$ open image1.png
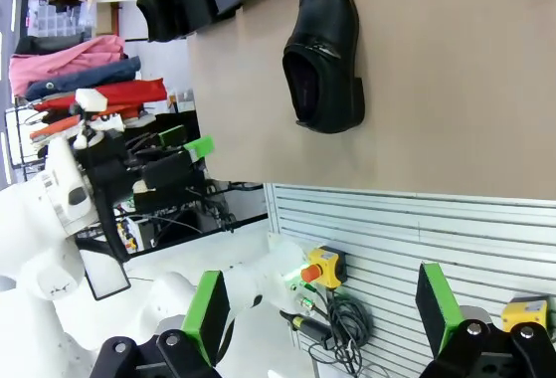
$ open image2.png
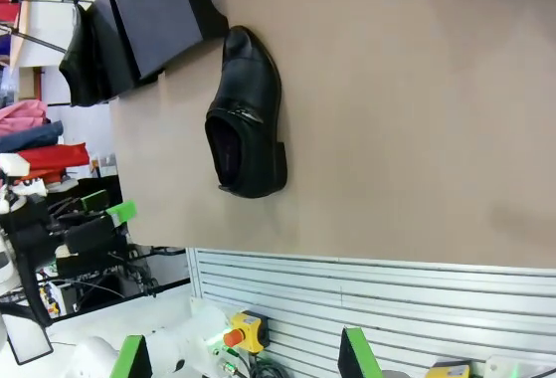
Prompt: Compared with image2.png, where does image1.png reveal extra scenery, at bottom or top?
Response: bottom

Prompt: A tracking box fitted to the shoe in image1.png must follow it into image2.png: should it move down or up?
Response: down

